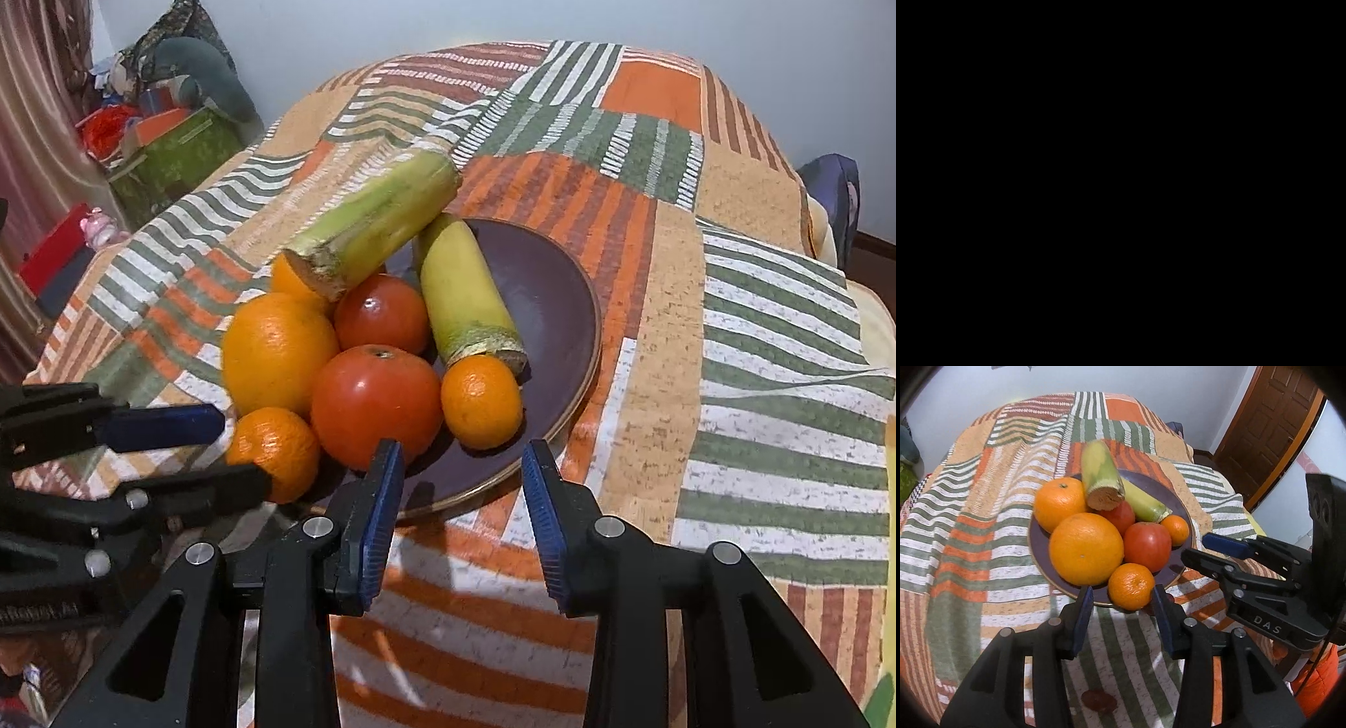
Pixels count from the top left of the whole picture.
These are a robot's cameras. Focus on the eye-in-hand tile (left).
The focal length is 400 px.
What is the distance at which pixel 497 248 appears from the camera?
0.222 m

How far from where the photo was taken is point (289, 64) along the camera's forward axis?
1.060m

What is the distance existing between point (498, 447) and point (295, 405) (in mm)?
83

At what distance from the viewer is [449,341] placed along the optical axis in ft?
0.534

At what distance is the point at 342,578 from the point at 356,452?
0.241 ft

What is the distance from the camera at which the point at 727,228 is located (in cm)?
25.5

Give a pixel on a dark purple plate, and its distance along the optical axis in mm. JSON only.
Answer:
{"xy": [549, 290], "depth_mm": 192}

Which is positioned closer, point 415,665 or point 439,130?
point 415,665

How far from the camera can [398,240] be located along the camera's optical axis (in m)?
0.178

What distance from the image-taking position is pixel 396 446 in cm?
11.5

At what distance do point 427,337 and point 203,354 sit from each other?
167 mm

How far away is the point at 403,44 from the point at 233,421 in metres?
1.294

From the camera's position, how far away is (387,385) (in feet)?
0.454

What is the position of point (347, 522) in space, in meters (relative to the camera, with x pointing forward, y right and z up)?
(0.082, -0.022, -0.035)

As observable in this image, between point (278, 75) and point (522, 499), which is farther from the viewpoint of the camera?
point (278, 75)

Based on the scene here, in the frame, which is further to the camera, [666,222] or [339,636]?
[666,222]

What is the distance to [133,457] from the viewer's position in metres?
0.188

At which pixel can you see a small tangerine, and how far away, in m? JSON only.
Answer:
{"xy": [274, 451], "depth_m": 0.131}

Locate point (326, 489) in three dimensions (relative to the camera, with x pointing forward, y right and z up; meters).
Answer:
(0.154, -0.050, -0.052)
